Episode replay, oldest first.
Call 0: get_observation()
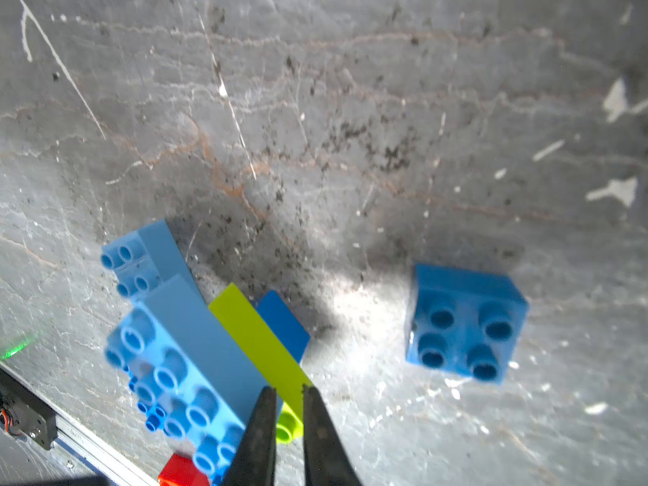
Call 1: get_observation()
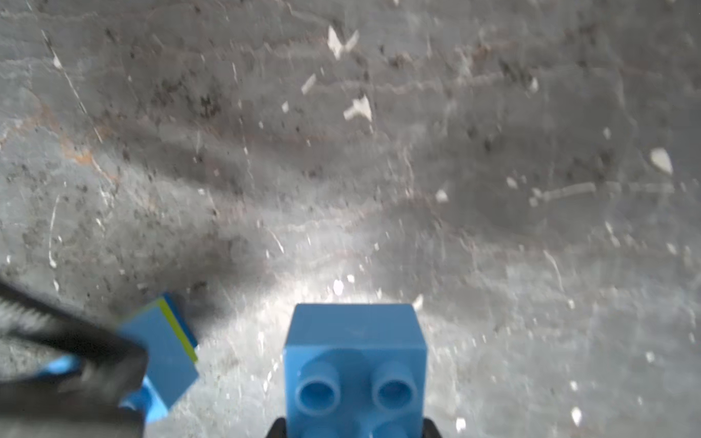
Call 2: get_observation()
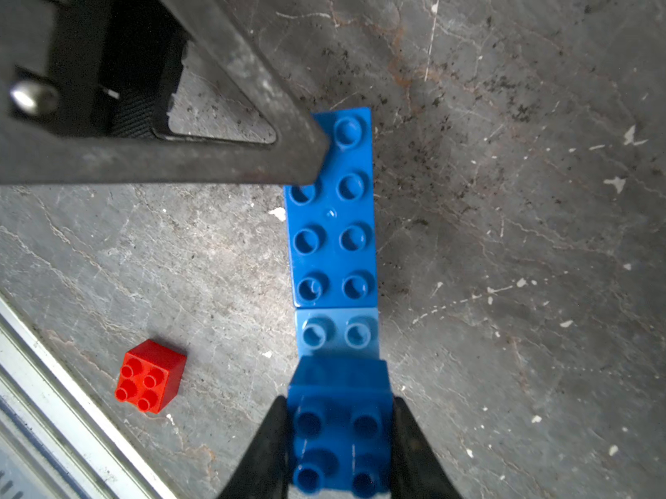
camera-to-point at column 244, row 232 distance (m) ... 0.187
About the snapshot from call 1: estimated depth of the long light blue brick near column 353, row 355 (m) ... 0.076
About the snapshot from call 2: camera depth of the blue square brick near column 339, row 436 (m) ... 0.085
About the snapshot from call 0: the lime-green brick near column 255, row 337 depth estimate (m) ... 0.115
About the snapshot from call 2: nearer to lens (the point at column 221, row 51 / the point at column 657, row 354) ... point at column 221, row 51
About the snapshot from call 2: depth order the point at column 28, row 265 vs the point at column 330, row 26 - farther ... point at column 28, row 265
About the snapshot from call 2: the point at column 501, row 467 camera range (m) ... 0.185
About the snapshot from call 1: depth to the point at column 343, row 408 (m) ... 0.078
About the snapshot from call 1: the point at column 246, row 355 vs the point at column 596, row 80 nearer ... point at column 596, row 80
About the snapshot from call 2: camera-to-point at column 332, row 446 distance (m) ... 0.085
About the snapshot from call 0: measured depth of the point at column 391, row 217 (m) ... 0.112
